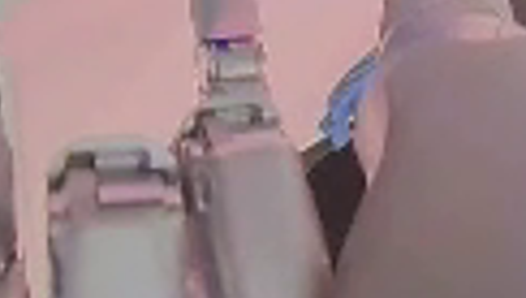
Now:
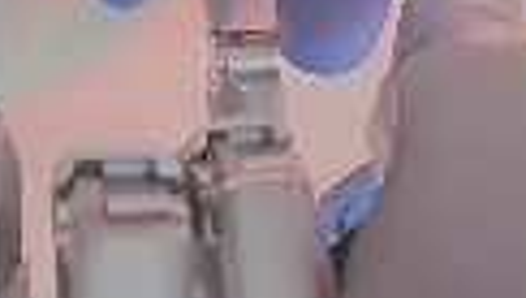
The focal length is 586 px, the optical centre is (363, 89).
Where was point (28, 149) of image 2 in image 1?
[52, 53]
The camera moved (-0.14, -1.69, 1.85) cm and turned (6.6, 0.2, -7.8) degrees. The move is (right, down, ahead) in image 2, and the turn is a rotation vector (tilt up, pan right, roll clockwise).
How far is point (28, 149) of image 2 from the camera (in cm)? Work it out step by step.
Match in image 1: (52, 53)
Lens distortion: too large to triangulate
Estimated depth ≈ 15.4 cm
